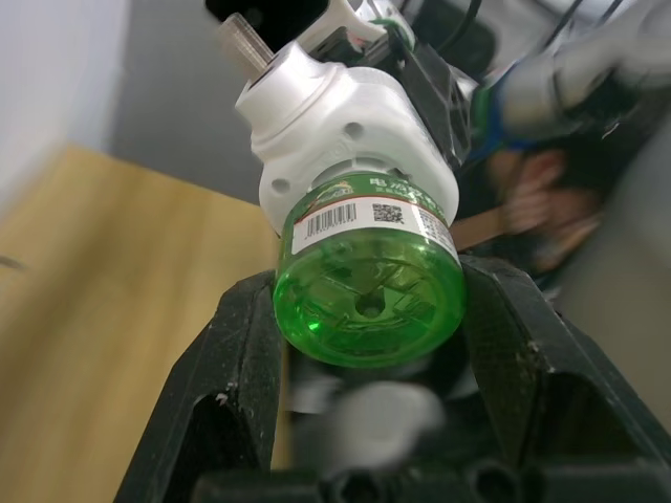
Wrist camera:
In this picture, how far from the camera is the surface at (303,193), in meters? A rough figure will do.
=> 0.12
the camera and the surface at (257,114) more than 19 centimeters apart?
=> No.
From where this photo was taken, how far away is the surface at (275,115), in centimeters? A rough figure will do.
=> 12
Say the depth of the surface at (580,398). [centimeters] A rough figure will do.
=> 6
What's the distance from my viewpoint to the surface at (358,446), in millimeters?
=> 360
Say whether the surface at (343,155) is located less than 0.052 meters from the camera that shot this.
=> No.
